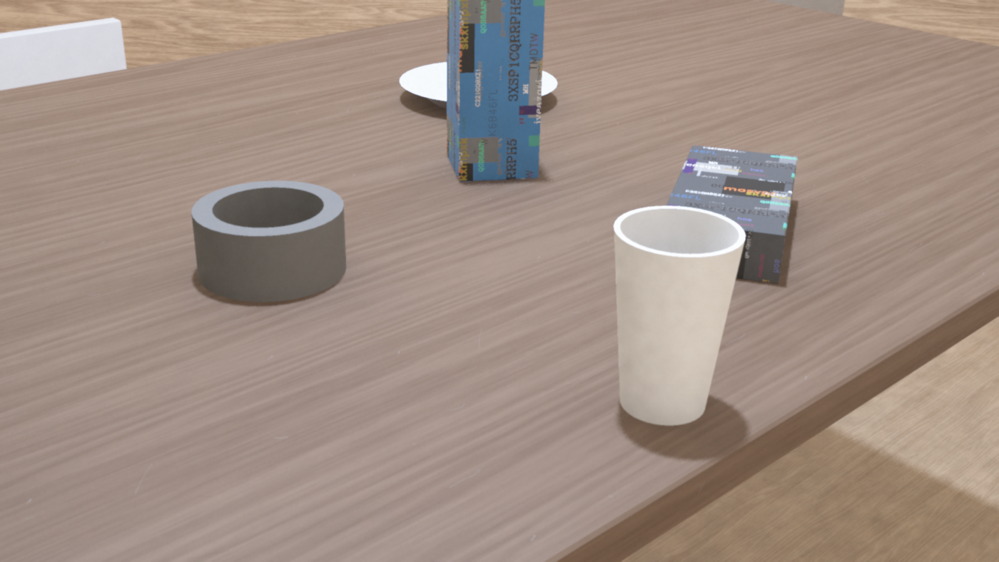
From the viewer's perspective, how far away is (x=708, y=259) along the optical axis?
22.41 inches

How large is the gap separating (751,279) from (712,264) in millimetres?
234

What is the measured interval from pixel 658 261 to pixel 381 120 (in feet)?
1.97

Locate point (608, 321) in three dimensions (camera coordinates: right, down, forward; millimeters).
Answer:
(71, 26, 734)

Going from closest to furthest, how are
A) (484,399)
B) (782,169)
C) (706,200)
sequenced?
(484,399) < (706,200) < (782,169)

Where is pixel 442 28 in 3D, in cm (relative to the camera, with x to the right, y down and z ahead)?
(-7.6, -33.7, 149.1)

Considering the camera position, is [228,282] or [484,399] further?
[228,282]

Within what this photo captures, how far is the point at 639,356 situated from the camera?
23.90 inches

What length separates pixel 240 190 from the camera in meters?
0.80

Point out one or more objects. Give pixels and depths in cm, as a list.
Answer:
- cup (672, 307): 58.3 cm
- box (743, 200): 83.1 cm

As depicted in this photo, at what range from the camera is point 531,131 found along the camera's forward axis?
956 mm

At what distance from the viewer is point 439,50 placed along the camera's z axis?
1.38 metres

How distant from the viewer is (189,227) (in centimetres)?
86.2

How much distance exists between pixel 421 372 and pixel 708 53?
2.826 ft

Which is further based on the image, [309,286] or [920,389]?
[920,389]

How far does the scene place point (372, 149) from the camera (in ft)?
3.40

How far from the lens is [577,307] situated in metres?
0.75

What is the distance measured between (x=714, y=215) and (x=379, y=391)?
216 millimetres
